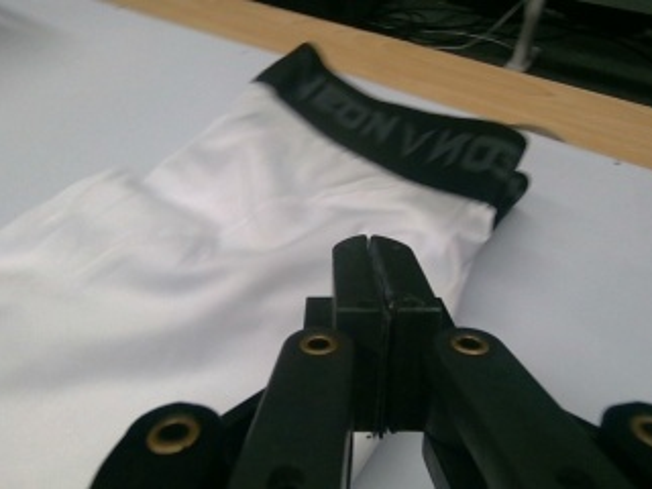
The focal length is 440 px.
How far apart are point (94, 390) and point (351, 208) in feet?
0.418

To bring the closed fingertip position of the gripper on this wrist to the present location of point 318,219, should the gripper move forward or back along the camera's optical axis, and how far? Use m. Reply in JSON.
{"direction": "forward", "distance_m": 0.092}

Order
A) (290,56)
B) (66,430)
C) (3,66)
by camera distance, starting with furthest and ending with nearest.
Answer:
(3,66), (290,56), (66,430)

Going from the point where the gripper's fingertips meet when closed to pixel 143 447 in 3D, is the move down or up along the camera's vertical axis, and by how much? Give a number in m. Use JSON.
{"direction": "down", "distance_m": 0.018}

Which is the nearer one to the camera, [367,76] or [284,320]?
[284,320]

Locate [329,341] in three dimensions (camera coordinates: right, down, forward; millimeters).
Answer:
(1, 16, 72)

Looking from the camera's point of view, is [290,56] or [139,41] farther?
[139,41]

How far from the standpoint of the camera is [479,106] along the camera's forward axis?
306 millimetres

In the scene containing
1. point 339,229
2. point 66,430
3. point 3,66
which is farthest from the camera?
point 3,66

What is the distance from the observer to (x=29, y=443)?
15.5 centimetres

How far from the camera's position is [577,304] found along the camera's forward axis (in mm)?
184

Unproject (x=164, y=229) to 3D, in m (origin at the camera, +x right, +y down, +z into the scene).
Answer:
(-0.079, -0.007, 0.217)

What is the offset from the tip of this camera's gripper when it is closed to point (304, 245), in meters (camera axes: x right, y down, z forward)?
(-0.020, -0.006, 0.086)

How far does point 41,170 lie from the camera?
24.9cm

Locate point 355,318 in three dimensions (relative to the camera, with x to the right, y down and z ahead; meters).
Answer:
(0.005, 0.013, 0.077)

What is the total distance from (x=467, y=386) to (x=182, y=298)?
0.154m

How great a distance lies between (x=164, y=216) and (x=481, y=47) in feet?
5.541

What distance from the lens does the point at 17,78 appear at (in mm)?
311

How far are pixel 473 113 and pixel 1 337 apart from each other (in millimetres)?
293

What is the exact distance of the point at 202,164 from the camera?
8.97 inches

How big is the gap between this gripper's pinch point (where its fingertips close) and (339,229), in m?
0.089

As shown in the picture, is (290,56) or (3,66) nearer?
(290,56)

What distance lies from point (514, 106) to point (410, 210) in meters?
0.165

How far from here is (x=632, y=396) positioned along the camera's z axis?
0.159 metres

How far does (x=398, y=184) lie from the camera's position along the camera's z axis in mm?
207

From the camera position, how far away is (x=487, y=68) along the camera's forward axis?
339 mm
